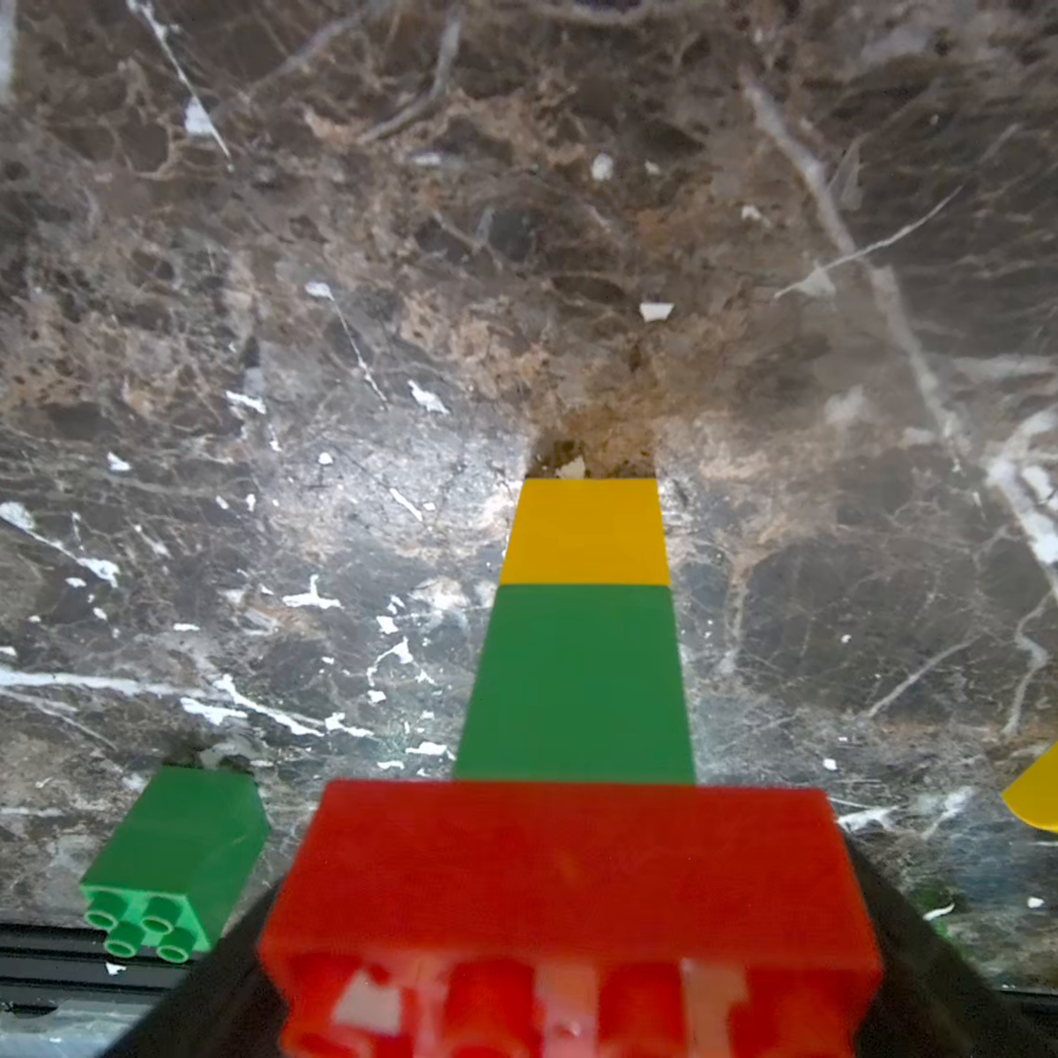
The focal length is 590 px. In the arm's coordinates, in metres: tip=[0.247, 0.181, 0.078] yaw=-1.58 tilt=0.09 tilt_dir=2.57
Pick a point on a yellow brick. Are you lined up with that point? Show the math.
Yellow brick: pixel (586, 526)
Going straight down, the gripper lands at: (598, 584)
Error right in the image ~ -0.002 m
Error up in the image ~ 0.030 m
Image right, in the arm's axes = (cos(yaw), sin(yaw)) = (cos(-1.58), sin(-1.58)) = (-0.009, -1.000)
Image up, in the arm's axes = (-sin(yaw), cos(yaw)) = (1.000, -0.009)
Move = error right * image right + error up * image up = -0.002 * (-0.009, -1.000) + 0.030 * (1.000, -0.009) = (0.030, 0.002) m
Target = tip + move = (0.247, 0.181) + (0.030, 0.002) = (0.277, 0.183) m
Length of the move = sqrt(0.030**2 + 0.002**2) = 0.030 m
Lined up (within 0.02 m)? 0.030 >= 0.02, so no
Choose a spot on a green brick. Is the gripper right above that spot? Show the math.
Green brick: pixel (575, 714)
Going straight down, the gripper lands at: (598, 584)
Error right in the image ~ -0.002 m
Error up in the image ~ 0.027 m (measured parallel to the ground, though from here the point appears below the landing spot)
Image right, in the arm's axes = (cos(yaw), sin(yaw)) = (cos(-1.58), sin(-1.58)) = (-0.009, -1.000)
Image up, in the arm's axes = (-sin(yaw), cos(yaw)) = (1.000, -0.009)
Move = error right * image right + error up * image up = -0.002 * (-0.009, -1.000) + 0.027 * (1.000, -0.009) = (0.027, 0.002) m
Target = tip + move = (0.247, 0.181) + (0.027, 0.002) = (0.274, 0.183) m
Length of the move = sqrt(0.027**2 + 0.002**2) = 0.027 m
Lined up (within 0.02 m)? 0.027 >= 0.02, so no
